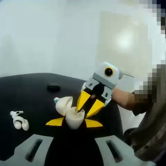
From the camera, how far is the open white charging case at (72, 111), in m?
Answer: Depth: 0.103 meters.
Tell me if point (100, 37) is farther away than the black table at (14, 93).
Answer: yes
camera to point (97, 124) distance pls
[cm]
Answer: Somewhere near 8.5 centimeters.
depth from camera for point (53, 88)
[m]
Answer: Approximately 0.275 meters.
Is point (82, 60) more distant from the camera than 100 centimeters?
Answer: no
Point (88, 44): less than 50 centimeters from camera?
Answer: no
